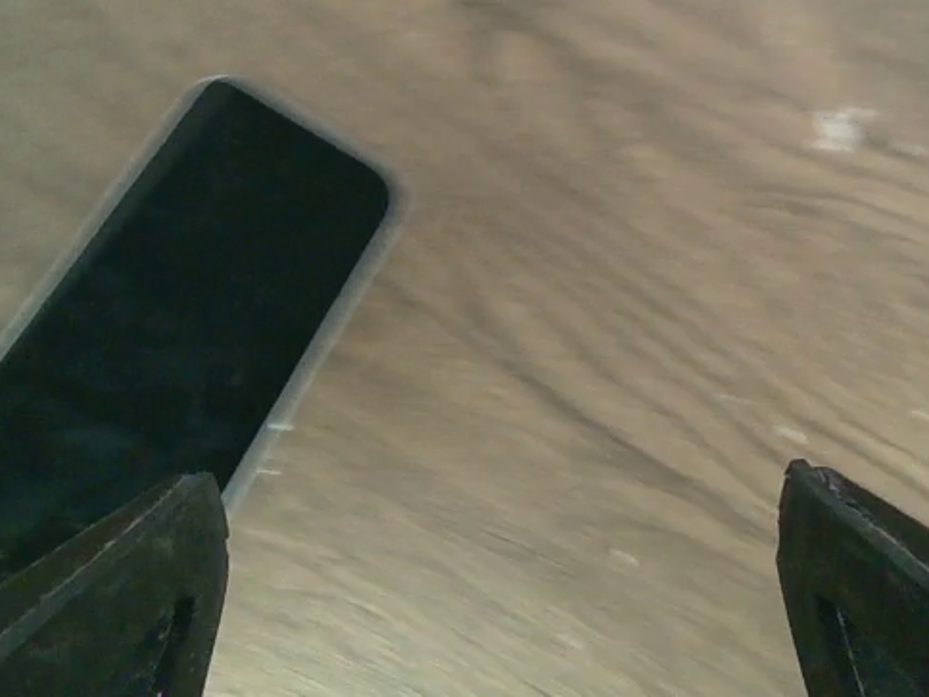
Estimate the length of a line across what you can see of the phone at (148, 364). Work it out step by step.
True size ≈ 7.5 cm
Opposite edges: (43, 287), (260, 448)
Apparent size = sqrt((260 - 43)^2 + (448 - 287)^2) = 270 px
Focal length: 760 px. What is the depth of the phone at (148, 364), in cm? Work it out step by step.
Distance from the camera = focal length * true size / apparent size = 760 * 7.5 / 270 = 21.1 cm
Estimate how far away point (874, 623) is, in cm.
7.3
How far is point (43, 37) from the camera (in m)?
0.220
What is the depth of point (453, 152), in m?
0.246
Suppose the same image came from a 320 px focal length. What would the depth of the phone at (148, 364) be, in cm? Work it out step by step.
Distance from the camera = focal length * true size / apparent size = 320 * 7.5 / 270 = 8.9 cm
